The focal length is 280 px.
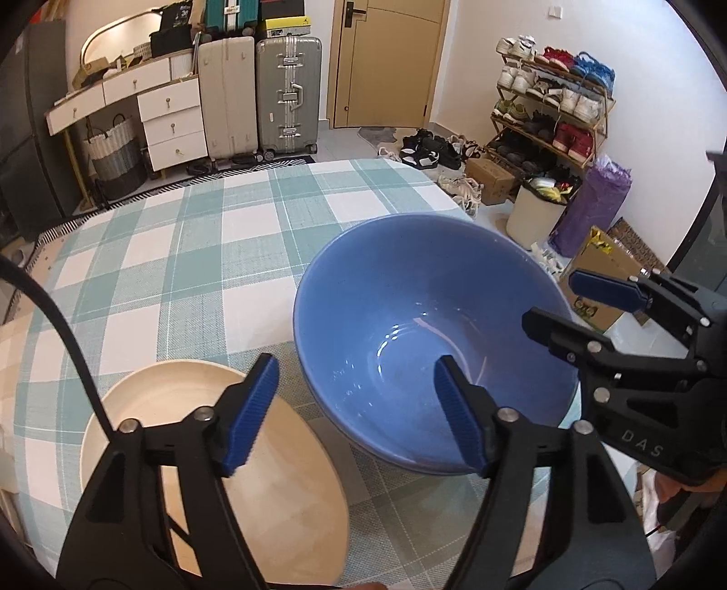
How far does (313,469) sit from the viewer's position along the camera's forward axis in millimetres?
134

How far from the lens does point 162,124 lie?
99.6 centimetres

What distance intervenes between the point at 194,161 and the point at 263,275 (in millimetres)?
1486

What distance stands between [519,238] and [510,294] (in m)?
1.140

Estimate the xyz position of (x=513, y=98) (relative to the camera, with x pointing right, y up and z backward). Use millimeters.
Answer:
(950, 1129, -1215)

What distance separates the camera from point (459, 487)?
0.142m

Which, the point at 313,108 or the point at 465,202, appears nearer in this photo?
the point at 465,202

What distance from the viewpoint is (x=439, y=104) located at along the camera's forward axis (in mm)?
2010

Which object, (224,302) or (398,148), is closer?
(224,302)

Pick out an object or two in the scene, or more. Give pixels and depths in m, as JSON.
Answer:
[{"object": "bench", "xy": [191, 254], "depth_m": 0.268}, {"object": "bowl", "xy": [432, 344], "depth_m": 0.202}, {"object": "plate", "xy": [281, 498], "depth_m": 0.124}]

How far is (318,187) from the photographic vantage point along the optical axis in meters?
0.379

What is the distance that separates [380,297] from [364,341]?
3.4 centimetres

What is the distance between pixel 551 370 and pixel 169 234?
1.331 feet

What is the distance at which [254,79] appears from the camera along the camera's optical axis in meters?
1.058

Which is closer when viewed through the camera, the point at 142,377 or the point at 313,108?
the point at 142,377

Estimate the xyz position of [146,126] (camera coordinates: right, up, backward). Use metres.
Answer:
(-1.083, 0.810, -0.952)

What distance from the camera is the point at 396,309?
207mm

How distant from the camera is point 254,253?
0.910ft
